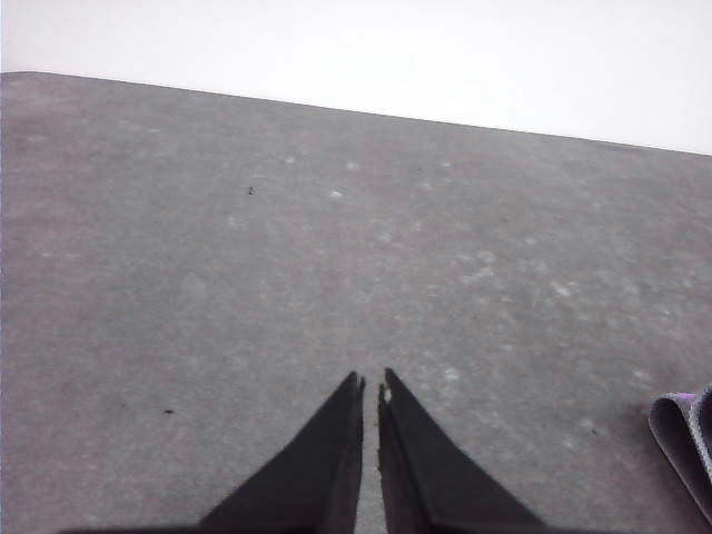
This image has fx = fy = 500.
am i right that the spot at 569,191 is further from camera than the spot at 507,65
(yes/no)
no
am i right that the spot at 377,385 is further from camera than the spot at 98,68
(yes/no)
no
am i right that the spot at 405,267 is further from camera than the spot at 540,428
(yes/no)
yes
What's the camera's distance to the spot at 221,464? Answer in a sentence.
The picture puts the spot at 221,464 at a depth of 9.0 in.
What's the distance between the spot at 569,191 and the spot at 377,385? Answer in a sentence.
The estimated distance from the spot at 377,385 to the spot at 569,191 is 15.5 in.
